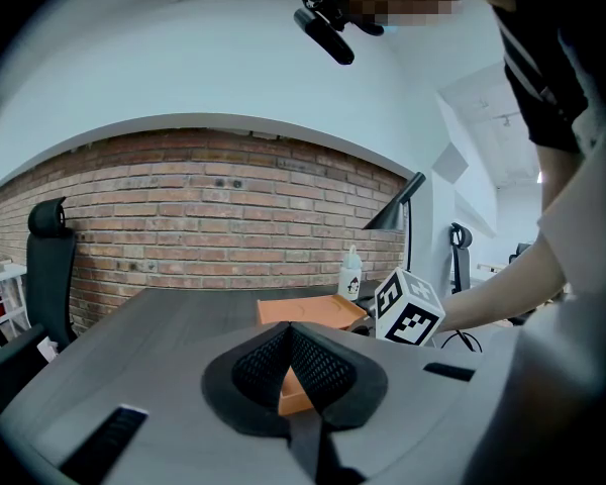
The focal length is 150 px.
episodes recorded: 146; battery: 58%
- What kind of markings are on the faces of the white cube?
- It has black square markers with blocky white patterns, like printed codes.
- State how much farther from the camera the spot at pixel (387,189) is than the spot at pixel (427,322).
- 0.764 metres
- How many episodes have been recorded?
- 146 episodes
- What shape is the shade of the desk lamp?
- A cone
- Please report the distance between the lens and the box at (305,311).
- 0.356 metres
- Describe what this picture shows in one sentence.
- A gripper is over a grey table with an orange box on it, while a person's arm holds a cube with black-and-white markers, in a room with a brick wall.
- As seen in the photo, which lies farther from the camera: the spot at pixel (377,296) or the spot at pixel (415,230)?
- the spot at pixel (415,230)
